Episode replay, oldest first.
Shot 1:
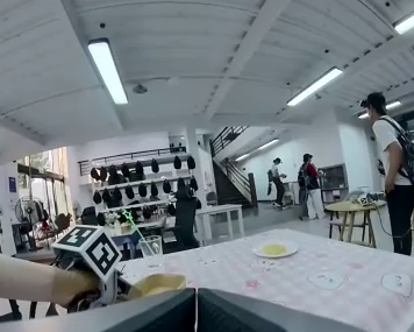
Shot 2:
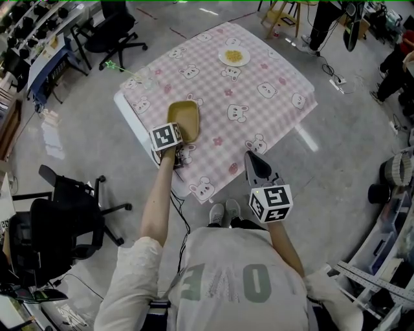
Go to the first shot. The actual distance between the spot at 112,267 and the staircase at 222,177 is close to 5.3 metres.
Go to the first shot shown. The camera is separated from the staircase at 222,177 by 5.5 metres.
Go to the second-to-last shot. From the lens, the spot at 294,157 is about 5.1 metres away.
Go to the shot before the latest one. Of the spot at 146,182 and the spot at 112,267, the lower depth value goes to the spot at 112,267.
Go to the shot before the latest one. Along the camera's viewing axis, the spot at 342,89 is 3.4 metres out.
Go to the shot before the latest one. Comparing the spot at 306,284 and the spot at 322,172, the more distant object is the spot at 322,172.
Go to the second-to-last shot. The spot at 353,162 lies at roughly 4.0 metres from the camera.
